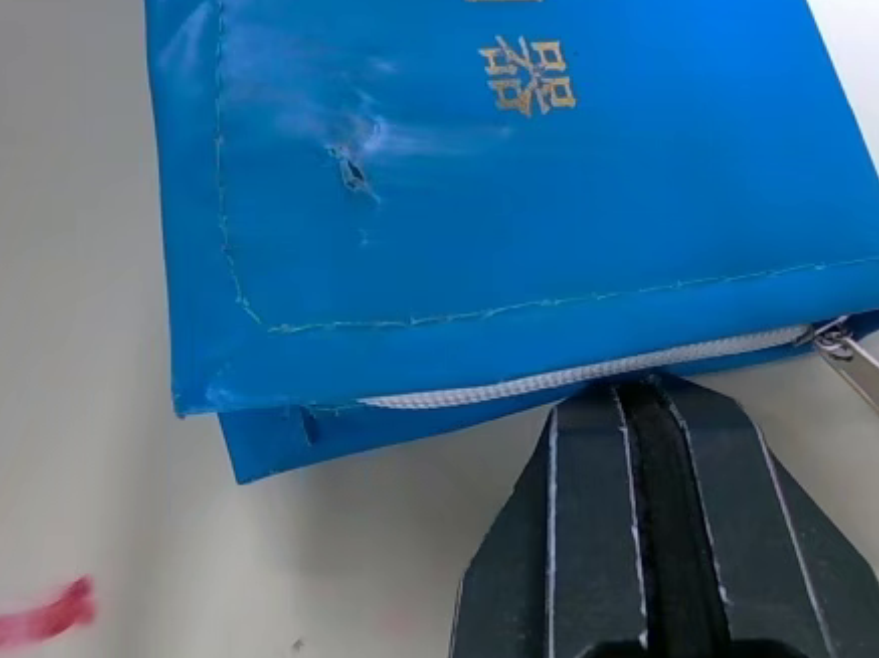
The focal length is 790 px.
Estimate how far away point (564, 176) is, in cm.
9.5
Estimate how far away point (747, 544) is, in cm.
6.4
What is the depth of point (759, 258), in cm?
9.4
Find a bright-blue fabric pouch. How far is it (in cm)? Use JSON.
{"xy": [505, 133], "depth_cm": 9.6}
